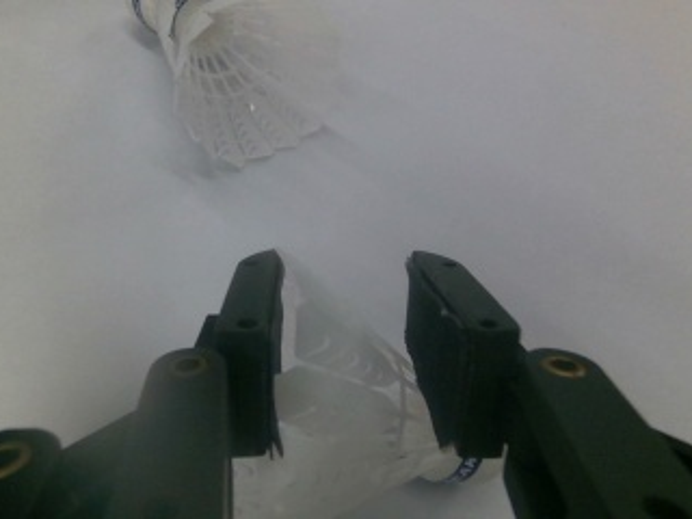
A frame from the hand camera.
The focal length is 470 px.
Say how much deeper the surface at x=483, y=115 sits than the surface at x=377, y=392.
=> Something like 8cm.
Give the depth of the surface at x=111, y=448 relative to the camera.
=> I'd say 6cm.
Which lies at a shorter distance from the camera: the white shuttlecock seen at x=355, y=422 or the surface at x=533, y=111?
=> The white shuttlecock seen at x=355, y=422 is closest.
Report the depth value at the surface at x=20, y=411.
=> Roughly 13cm from the viewpoint.
